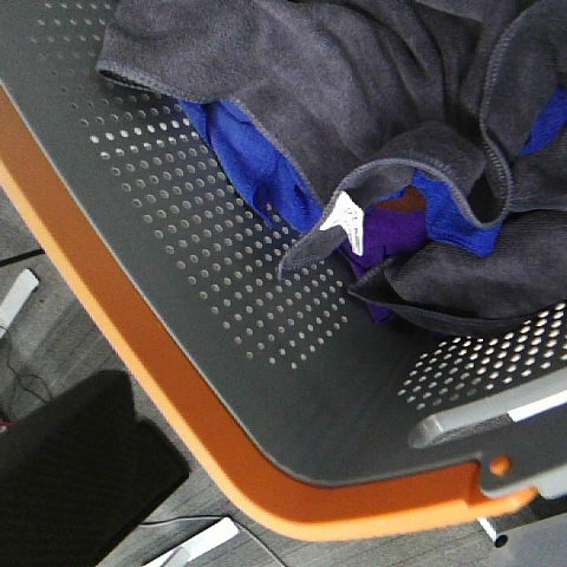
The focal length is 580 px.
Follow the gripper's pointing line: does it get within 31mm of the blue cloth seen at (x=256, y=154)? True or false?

false

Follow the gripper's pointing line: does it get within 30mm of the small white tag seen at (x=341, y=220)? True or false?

true

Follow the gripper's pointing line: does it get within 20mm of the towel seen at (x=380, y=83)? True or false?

false

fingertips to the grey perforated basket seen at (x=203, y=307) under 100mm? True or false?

false

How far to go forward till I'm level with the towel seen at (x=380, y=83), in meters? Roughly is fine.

about 0.23m

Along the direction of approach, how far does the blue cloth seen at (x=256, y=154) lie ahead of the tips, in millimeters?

about 277mm

